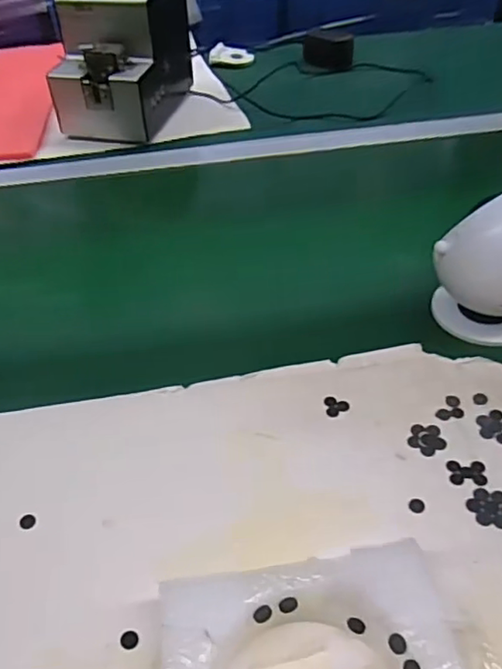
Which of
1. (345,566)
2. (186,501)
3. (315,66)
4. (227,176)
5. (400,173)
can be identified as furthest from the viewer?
(227,176)

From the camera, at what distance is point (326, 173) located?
3.789 ft

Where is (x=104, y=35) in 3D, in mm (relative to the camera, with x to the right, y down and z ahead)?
(-181, -359, 734)

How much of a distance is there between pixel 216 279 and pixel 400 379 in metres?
0.88

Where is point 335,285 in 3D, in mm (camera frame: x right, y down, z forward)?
(174, -97, 1235)

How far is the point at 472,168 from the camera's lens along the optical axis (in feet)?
3.25

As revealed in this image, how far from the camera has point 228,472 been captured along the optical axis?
0.39 metres

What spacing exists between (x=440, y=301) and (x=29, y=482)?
1.237 feet

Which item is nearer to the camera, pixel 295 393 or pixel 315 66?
pixel 295 393

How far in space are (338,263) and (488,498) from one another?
87.8cm

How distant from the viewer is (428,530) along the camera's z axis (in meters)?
0.36

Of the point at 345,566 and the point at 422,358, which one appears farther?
the point at 422,358

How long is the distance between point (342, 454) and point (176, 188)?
0.93 meters

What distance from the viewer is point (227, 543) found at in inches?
13.73

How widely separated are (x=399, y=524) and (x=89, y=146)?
64.6 centimetres

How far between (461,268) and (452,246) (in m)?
0.02

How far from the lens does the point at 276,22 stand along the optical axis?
1.12 m

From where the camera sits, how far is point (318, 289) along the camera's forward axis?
4.100 feet

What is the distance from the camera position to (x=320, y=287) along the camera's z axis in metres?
1.25

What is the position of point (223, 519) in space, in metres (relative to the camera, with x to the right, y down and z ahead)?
(-0.018, 0.122, 0.362)

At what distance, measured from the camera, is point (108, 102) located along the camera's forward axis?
0.73 m

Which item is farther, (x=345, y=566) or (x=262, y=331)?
(x=262, y=331)

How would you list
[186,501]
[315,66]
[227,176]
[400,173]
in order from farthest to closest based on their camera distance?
[227,176]
[400,173]
[315,66]
[186,501]
